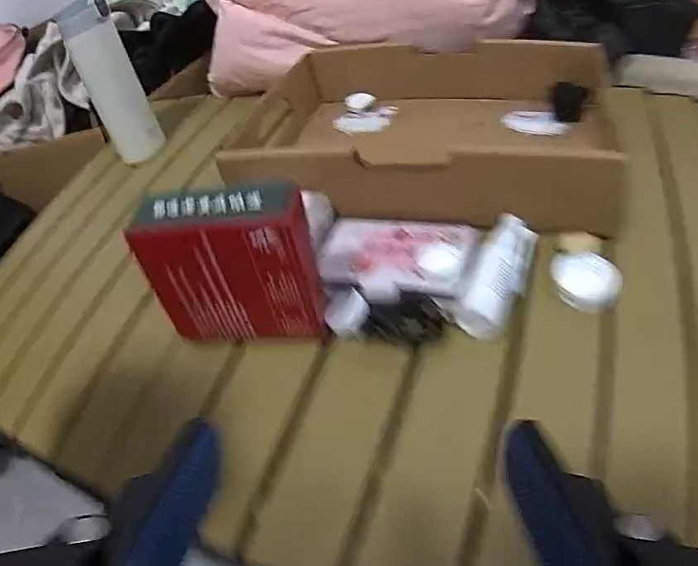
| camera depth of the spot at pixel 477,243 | 35.1cm. |
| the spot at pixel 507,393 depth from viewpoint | 27.4cm. |
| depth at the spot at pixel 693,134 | 39.6cm. |
